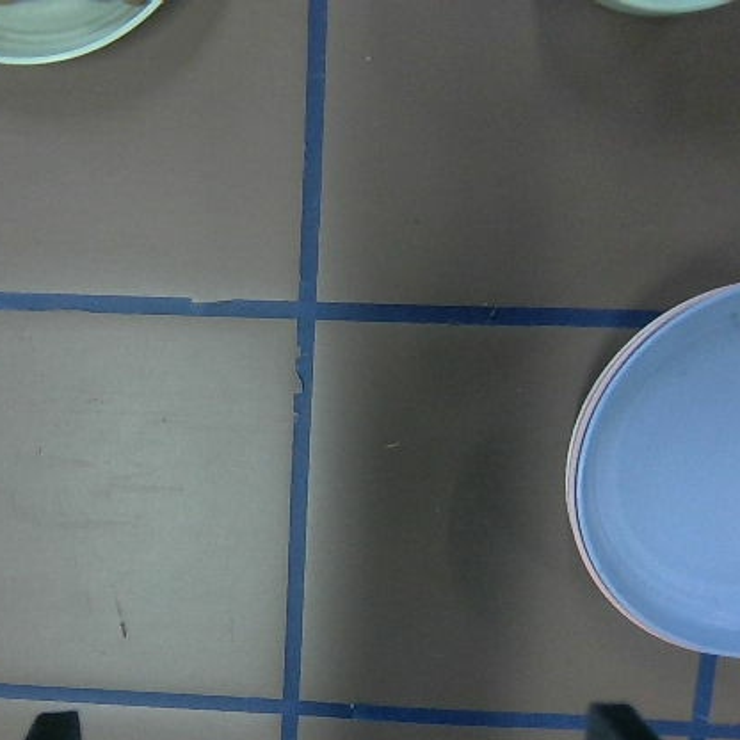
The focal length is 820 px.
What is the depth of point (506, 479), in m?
0.469
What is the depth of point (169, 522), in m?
0.486
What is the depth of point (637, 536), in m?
0.459
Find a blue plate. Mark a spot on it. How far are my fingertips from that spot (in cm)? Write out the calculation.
Where the fingertips would meet: at (328, 726), depth ~ 16.0 cm
Blue plate: at (699, 445), depth ~ 45.1 cm
Ahead = object depth - fingertip depth = 45.1 - 16.0 = 29.1 cm
Right of the fingertips ~ 22.6 cm
Down from the fingertips ~ -4.9 cm
Straight-line distance = sqrt(ahead**2 + right**2 + down**2) = sqrt(29.1**2 + 22.6**2 + (-4.9)**2) = 37.2 cm
